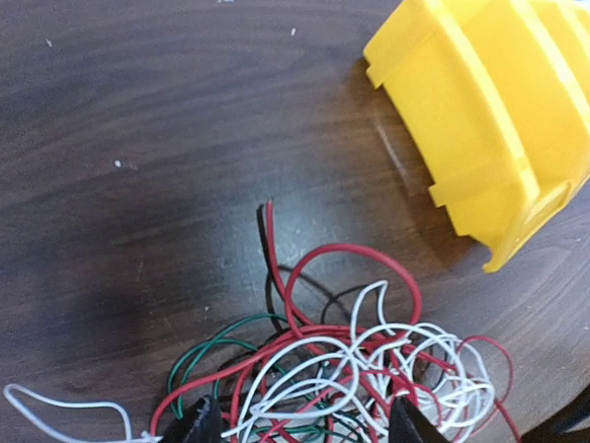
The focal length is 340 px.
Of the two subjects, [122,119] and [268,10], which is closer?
[122,119]

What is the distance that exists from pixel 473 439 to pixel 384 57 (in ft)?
0.896

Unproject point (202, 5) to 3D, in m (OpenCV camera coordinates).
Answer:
(-0.064, -0.150, 0.199)

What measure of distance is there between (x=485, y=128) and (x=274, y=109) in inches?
4.70

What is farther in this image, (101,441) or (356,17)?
(356,17)

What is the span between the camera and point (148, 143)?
0.173 meters

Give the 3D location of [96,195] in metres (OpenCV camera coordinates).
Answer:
(-0.105, -0.015, 0.160)

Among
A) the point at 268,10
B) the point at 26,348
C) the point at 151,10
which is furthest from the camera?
the point at 268,10

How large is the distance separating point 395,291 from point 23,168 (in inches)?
9.05

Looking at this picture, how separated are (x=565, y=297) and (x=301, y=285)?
257 millimetres

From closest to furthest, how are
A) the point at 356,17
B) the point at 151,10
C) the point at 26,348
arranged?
1. the point at 26,348
2. the point at 151,10
3. the point at 356,17

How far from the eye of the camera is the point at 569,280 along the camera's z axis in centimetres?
24.7

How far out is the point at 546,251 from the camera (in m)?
0.242

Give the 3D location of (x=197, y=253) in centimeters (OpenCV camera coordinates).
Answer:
(-5.0, 1.6, 16.9)

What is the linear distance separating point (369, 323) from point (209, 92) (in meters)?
0.163

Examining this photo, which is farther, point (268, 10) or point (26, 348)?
point (268, 10)

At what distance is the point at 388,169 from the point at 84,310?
194mm

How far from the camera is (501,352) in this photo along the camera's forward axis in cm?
20.9

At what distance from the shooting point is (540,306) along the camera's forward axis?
0.229 meters

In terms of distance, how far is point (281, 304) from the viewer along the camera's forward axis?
17.5cm

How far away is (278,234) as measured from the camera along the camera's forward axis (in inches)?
7.17

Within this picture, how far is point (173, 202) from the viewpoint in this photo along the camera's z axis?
0.171 metres

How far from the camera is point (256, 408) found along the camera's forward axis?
0.142m
